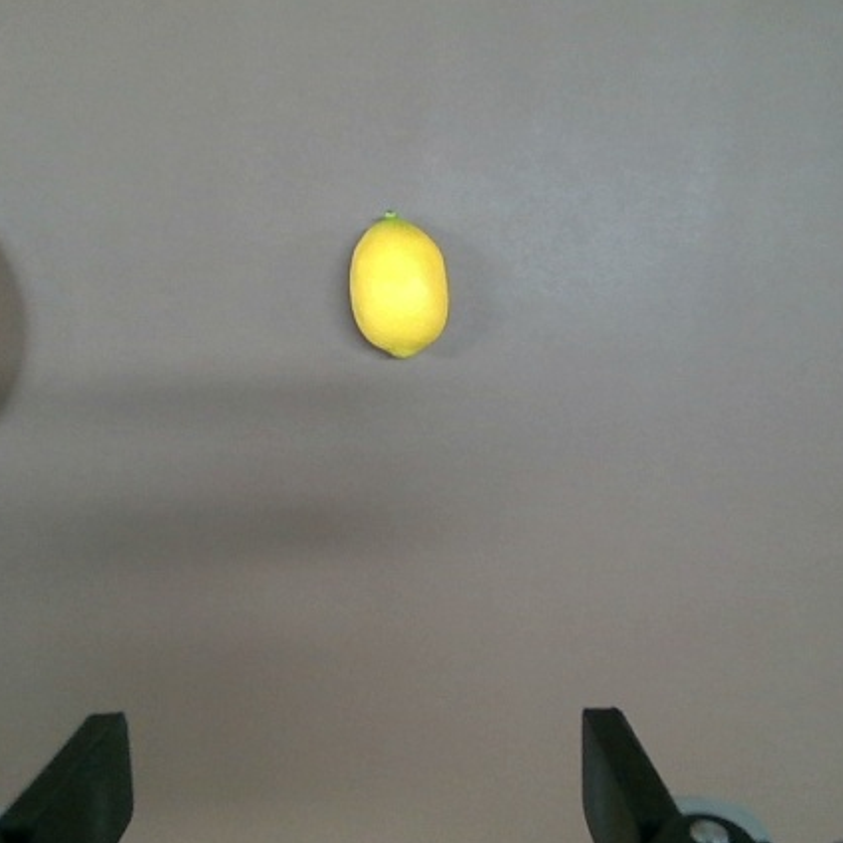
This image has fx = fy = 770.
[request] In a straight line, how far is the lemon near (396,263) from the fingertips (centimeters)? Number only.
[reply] 35.7
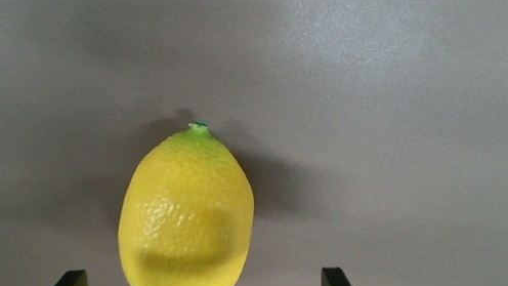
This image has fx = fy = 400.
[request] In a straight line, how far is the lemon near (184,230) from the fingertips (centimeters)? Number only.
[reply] 2.0
